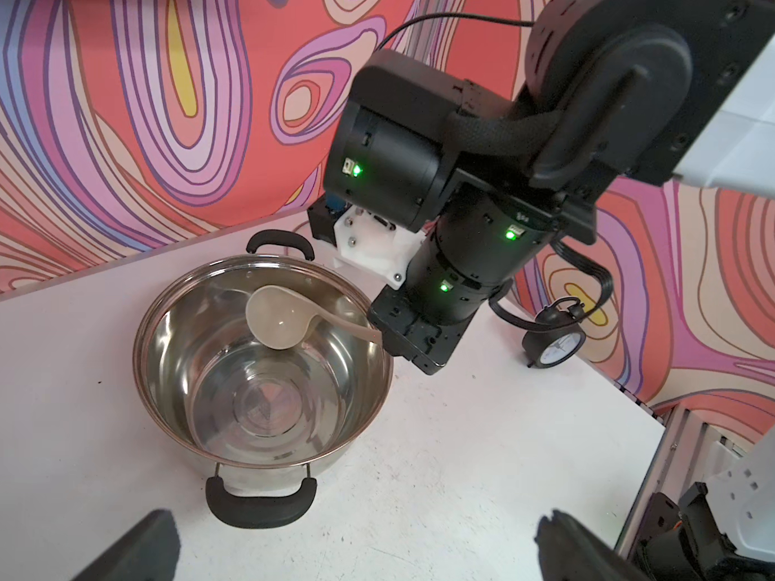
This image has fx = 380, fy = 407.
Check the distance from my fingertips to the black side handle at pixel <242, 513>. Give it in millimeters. Approx. 226 mm
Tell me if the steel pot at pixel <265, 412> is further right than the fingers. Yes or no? No
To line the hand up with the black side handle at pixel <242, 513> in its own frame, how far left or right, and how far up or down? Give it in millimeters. Left by 88 mm, then down by 162 mm
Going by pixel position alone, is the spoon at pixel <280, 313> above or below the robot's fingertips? Above
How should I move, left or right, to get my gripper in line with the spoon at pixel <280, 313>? Left
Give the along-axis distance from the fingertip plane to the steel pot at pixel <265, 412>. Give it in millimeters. Approx. 308 mm
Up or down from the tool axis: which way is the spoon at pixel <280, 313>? Down
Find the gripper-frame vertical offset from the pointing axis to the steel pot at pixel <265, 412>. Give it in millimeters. Down by 220 mm
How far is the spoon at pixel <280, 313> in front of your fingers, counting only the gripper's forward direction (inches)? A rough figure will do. Approx. 15 in
